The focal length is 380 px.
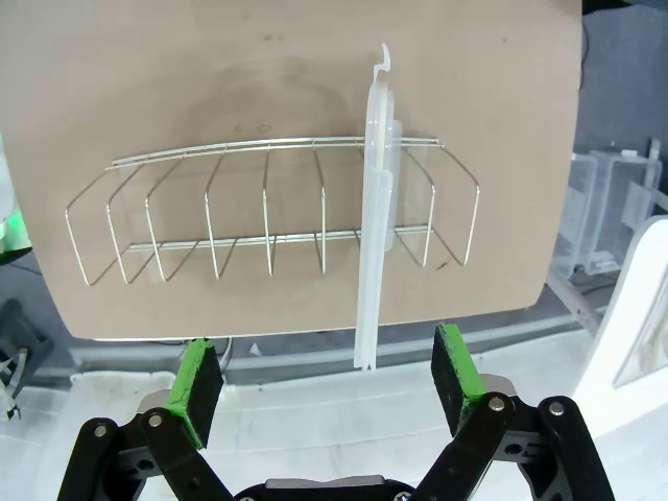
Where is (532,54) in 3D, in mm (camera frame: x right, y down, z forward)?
(181, -189, 286)

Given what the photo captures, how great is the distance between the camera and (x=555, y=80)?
298mm

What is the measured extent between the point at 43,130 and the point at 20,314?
191.5cm

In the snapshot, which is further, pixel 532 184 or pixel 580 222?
pixel 580 222

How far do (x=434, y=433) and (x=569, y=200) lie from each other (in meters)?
1.067

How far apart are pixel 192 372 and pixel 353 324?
0.302 m

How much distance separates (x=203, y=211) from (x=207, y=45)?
0.494 feet

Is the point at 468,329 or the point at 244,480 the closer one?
the point at 244,480

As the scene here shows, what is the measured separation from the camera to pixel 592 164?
1182 millimetres

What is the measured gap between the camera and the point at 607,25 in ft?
3.308

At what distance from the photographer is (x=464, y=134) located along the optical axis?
31.9 cm

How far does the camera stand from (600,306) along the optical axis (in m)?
1.653

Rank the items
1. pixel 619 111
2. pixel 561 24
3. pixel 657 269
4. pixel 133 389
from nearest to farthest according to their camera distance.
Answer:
pixel 561 24, pixel 657 269, pixel 619 111, pixel 133 389

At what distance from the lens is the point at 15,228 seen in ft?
1.507

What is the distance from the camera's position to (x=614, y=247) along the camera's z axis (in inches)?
56.89

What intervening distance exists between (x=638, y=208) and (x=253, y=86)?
175.9 centimetres

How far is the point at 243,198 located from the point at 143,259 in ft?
0.416

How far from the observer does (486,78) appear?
0.297 metres

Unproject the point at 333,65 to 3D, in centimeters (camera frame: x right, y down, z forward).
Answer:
(-0.4, -15.9, 28.7)

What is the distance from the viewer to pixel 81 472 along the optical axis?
0.067 m

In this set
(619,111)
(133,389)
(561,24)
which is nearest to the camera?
(561,24)

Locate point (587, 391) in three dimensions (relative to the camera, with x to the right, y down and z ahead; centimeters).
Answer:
(48.0, 25.9, 58.9)
